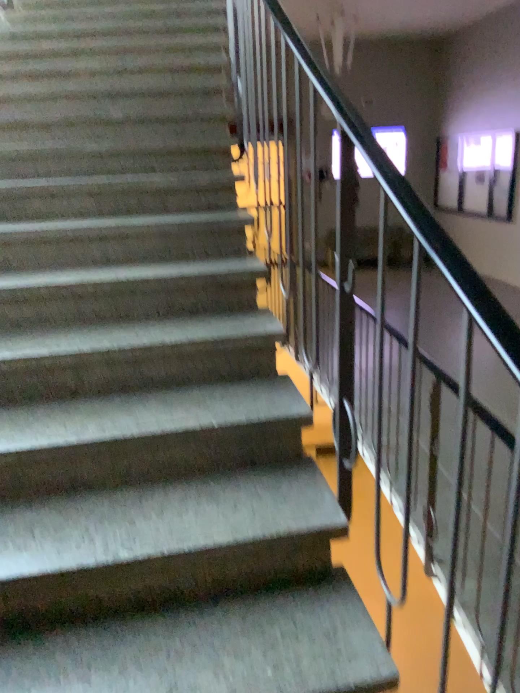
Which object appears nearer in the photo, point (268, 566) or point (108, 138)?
point (268, 566)

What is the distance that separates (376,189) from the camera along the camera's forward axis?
3.76 ft

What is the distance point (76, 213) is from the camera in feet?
8.14

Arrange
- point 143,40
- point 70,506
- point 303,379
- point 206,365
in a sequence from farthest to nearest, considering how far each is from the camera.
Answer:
point 143,40
point 206,365
point 303,379
point 70,506

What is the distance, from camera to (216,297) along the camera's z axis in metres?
2.21

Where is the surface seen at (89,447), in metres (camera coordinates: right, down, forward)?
(-0.46, 0.29, 1.56)

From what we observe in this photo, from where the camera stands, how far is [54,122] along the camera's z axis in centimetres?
300

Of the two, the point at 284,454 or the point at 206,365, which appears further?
the point at 206,365

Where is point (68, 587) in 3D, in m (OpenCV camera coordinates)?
(-0.42, 0.55, 1.27)

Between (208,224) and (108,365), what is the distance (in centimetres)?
98

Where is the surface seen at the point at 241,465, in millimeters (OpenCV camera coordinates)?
(-51, 365, 1650)

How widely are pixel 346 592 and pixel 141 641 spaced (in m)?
0.50

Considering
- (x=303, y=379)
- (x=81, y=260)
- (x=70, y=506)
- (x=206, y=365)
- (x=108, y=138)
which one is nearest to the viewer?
(x=70, y=506)

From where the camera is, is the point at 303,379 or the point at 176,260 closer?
the point at 303,379

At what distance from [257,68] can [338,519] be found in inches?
59.1

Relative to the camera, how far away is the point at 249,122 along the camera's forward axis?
205cm

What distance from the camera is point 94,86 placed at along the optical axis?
11.1 feet

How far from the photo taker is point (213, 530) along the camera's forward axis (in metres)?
1.39

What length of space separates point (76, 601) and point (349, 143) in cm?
119

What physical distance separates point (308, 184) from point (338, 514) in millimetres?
865

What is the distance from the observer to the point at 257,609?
1.35 meters

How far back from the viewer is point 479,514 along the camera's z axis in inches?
81.3

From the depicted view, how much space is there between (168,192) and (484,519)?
1897 millimetres
